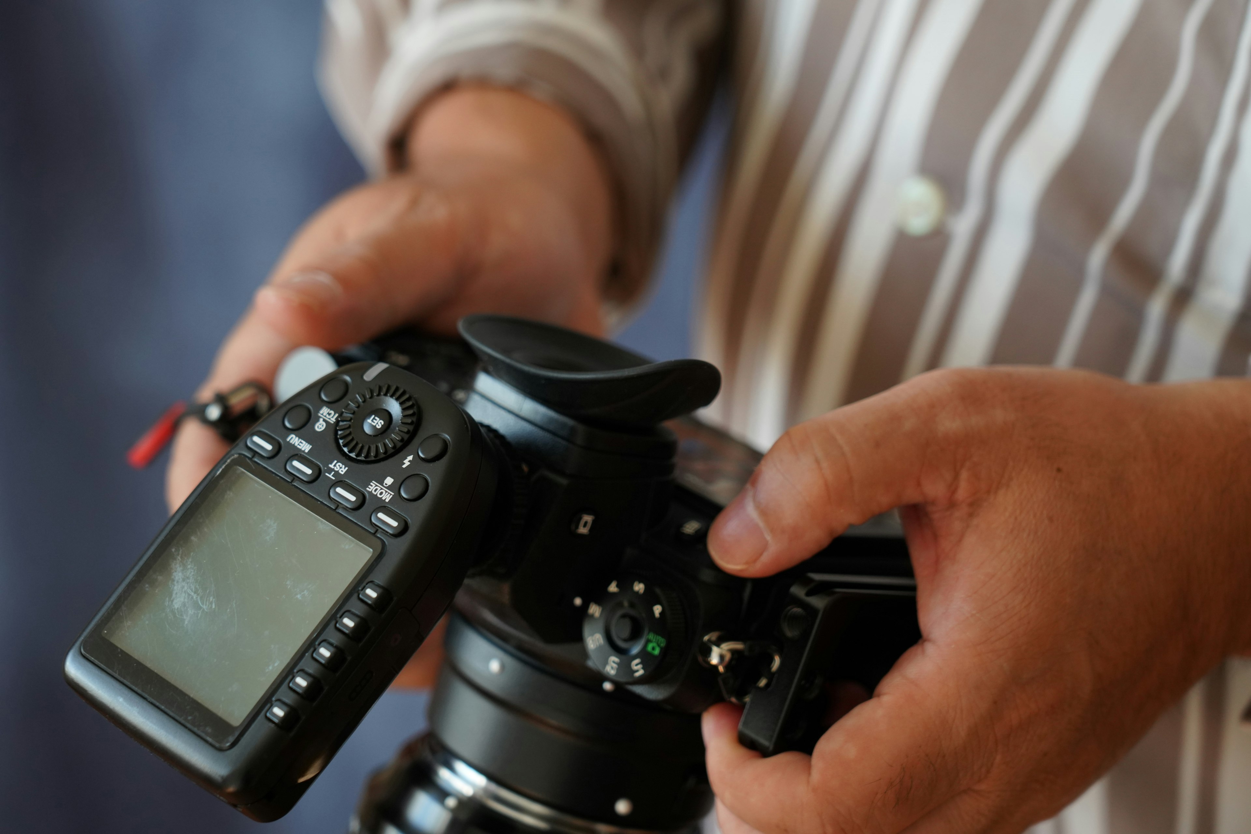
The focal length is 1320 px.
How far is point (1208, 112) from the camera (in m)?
0.310
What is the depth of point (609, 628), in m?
0.260
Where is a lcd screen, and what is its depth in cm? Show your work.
Pixel: (237, 593)
Edge pixels: (159, 673), (314, 515)
Size in the image = sqrt((314 - 159)^2 + (673 - 515)^2) = 221 px
Actual size: about 4.1 cm
Depth = focal length * actual size / size in the image = 1320 * 4.1 / 221 = 24.5 cm
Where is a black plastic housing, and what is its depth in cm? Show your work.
Pixel: (373, 659)
Edge pixels: (178, 768), (463, 415)
Size in the image = sqrt((463 - 178)^2 + (768 - 415)^2) = 454 px
Actual size: about 8.2 cm
Depth = focal length * actual size / size in the image = 1320 * 8.2 / 454 = 23.8 cm
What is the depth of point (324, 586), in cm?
24.0
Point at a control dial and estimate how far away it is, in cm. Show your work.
Pixel: (632, 629)
Edge pixels: (607, 678), (654, 584)
Size in the image = sqrt((654 - 607)^2 + (678 - 584)^2) = 105 px
Actual size: about 2.1 cm
Depth = focal length * actual size / size in the image = 1320 * 2.1 / 105 = 26.4 cm
